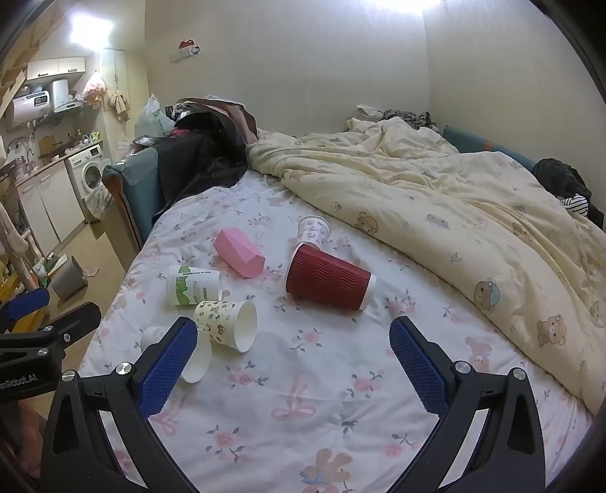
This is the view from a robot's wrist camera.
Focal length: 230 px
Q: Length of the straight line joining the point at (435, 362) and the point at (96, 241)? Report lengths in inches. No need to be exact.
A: Somewhere around 91 inches.
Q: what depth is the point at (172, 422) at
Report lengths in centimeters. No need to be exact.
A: Roughly 20 centimeters from the viewpoint.
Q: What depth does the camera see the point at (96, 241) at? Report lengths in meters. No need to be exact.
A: Looks like 1.51 meters.
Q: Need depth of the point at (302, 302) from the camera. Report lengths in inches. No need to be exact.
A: Roughly 15 inches.
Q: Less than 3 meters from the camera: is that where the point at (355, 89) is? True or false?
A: True
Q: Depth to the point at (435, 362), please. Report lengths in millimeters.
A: Its depth is about 70 millimeters.
